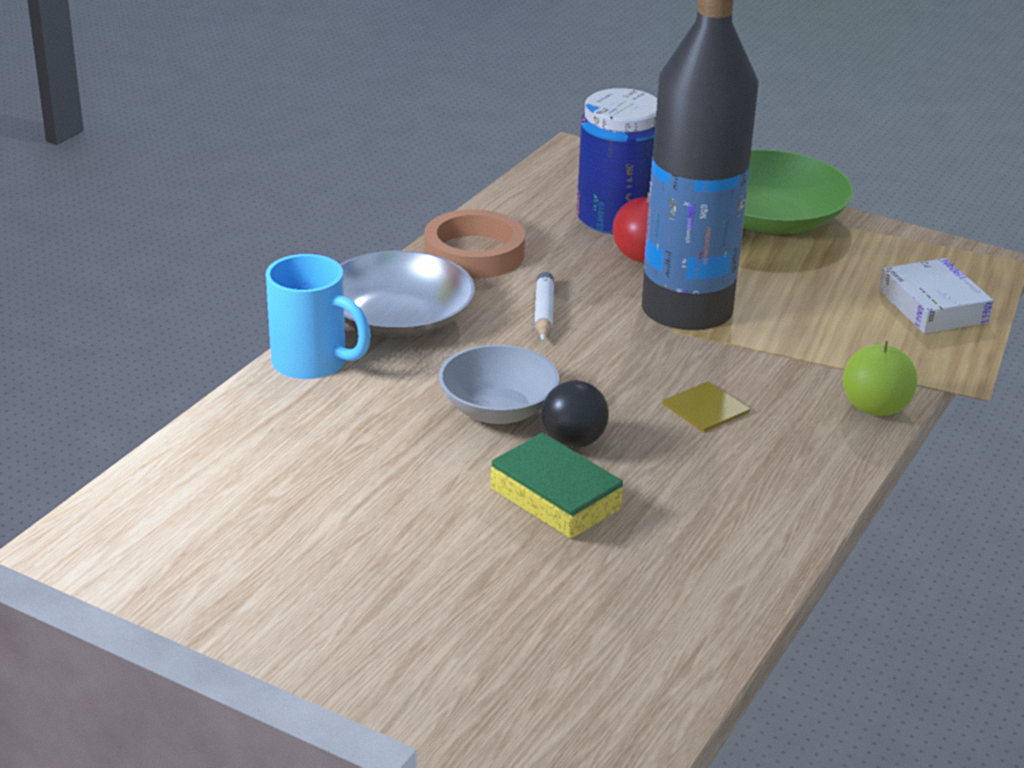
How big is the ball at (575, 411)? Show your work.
Actual size ≈ 5.5 cm
Endpoints: (575, 380), (575, 447)
Size in pixels = 447 − 380 = 67 px
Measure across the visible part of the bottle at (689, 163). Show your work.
Actual size ≈ 8.5 cm
Endpoints: (652, 160), (748, 168)
Size in pixels = √((748 − 652)² + (168 − 160)²) = 96 px
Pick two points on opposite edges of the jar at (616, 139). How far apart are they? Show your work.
Actual size ≈ 14.7 cm
Endpoints: (609, 233), (620, 88)
Size in pixels = √((620 − 609)² + (233 − 88)²) = 145 px
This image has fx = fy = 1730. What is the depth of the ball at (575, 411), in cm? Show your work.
Depth = focal length × actual size / size in pixels = 1730 × 5.5 / 67 = 142.0 cm
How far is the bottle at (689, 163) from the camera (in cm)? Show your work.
Depth = focal length × actual size / size in pixels = 1730 × 8.5 / 96 = 153.2 cm
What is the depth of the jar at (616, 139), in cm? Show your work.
Depth = focal length × actual size / size in pixels = 1730 × 14.7 / 145 = 175.4 cm
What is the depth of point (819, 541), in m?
1.358
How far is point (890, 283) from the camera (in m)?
1.667
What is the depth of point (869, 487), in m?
1.420
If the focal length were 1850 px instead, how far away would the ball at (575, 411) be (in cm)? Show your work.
Depth = focal length × actual size / size in pixels = 1850 × 5.5 / 67 = 151.9 cm
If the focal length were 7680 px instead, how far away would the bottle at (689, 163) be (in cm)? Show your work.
Depth = focal length × actual size / size in pixels = 7680 × 8.5 / 96 = 680.0 cm
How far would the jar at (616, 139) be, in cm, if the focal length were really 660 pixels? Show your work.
Depth = focal length × actual size / size in pixels = 660 × 14.7 / 145 = 66.9 cm
